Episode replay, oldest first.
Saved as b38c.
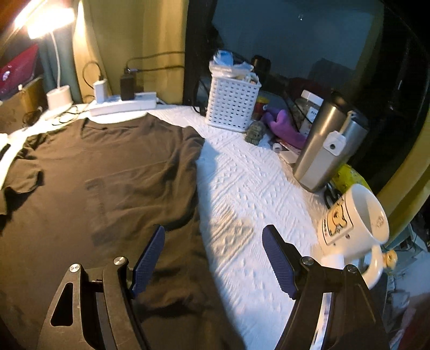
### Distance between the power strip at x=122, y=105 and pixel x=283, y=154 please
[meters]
0.393

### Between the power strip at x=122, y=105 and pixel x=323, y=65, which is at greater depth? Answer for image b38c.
pixel x=323, y=65

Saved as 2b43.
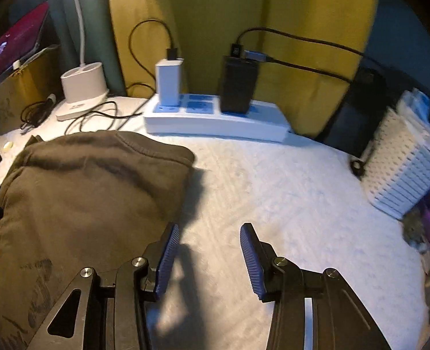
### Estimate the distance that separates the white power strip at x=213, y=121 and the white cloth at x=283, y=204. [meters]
0.121

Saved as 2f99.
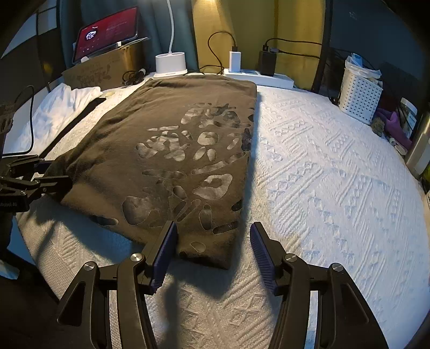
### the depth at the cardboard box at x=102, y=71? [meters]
0.330

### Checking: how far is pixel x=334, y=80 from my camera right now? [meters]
0.298

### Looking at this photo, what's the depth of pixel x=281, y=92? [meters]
0.332

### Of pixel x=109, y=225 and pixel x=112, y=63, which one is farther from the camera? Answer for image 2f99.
pixel x=112, y=63

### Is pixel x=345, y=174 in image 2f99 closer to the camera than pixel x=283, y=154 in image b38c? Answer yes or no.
Yes.

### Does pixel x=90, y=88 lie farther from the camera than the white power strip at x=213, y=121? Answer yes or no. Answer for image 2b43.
Yes.

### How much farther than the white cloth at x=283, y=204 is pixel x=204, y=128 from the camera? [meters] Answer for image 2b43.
0.049

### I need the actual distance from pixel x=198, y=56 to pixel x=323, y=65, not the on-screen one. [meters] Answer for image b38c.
0.482

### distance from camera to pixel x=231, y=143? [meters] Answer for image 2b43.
0.211

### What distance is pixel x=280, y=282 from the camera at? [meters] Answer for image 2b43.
0.066

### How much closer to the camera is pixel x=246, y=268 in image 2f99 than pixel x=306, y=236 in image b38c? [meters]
0.088

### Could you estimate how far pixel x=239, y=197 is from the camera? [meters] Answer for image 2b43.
0.161

